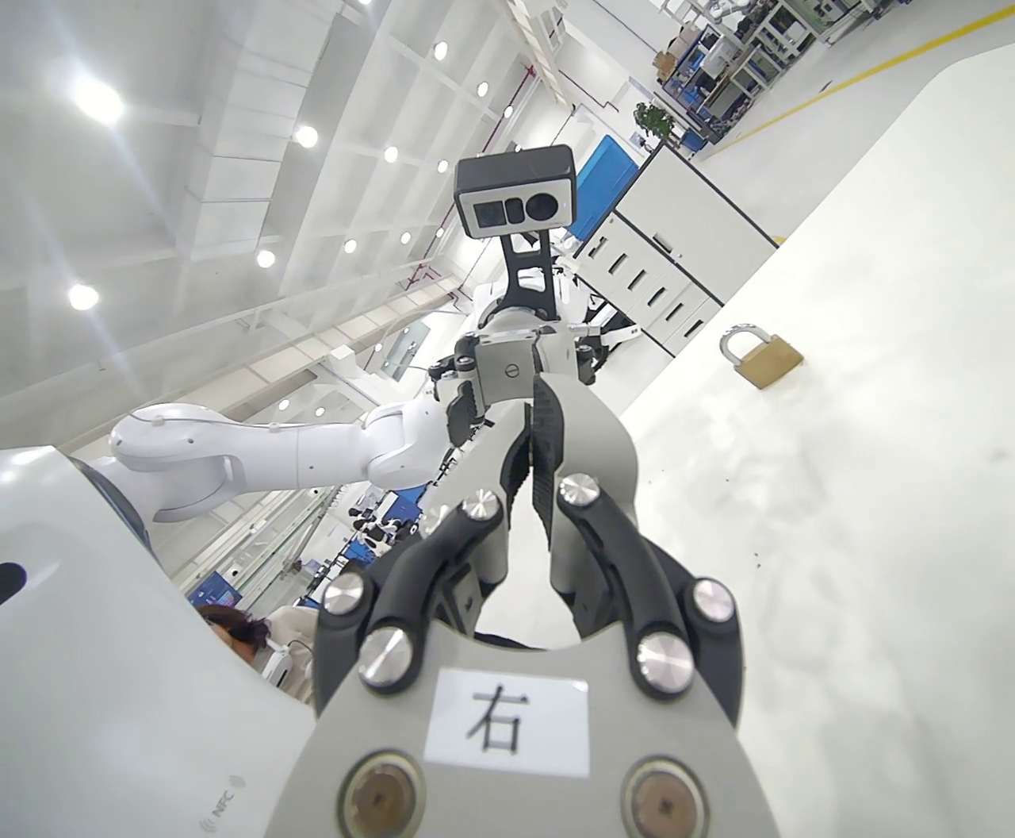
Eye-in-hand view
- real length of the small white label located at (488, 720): 21 mm
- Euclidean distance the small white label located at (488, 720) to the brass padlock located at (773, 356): 356 mm
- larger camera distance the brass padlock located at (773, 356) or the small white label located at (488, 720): The brass padlock
